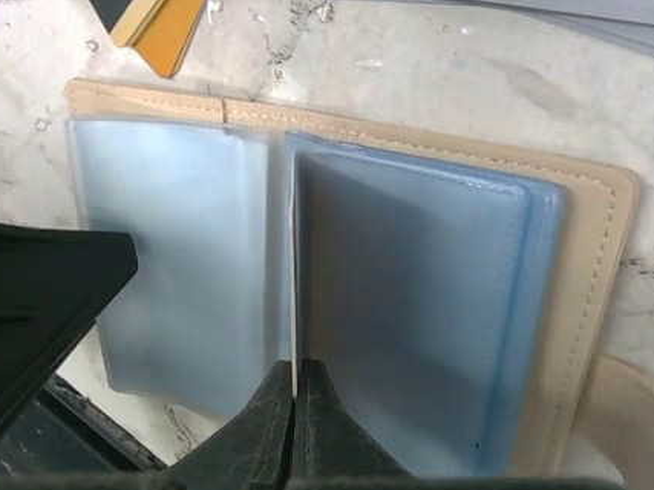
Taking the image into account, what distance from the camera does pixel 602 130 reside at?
0.12 m

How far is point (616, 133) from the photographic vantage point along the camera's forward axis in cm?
11.7

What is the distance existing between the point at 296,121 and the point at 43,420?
0.23 meters

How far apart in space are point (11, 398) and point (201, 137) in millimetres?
81

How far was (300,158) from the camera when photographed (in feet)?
0.51

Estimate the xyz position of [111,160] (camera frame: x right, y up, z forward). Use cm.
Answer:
(-6.4, 2.5, 18.2)

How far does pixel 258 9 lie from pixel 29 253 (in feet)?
0.28

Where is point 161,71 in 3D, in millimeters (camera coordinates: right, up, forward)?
(-48, 50, 177)

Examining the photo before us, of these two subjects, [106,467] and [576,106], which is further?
[106,467]

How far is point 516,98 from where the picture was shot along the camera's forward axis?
0.12 meters

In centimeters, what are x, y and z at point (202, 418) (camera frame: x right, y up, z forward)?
(-4.5, -6.3, 21.5)

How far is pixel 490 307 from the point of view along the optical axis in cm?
13.7

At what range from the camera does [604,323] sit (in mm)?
127

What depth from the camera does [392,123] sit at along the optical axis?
142mm

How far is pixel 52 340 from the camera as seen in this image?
0.15 m

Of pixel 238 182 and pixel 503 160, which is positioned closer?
pixel 503 160

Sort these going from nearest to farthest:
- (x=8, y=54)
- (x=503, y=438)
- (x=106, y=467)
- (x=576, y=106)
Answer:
(x=576, y=106) < (x=503, y=438) < (x=8, y=54) < (x=106, y=467)

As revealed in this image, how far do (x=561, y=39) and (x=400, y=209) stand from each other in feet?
0.16

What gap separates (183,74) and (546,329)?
119 mm

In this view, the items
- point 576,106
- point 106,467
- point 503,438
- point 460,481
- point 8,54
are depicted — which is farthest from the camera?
point 106,467

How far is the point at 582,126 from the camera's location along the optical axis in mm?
120
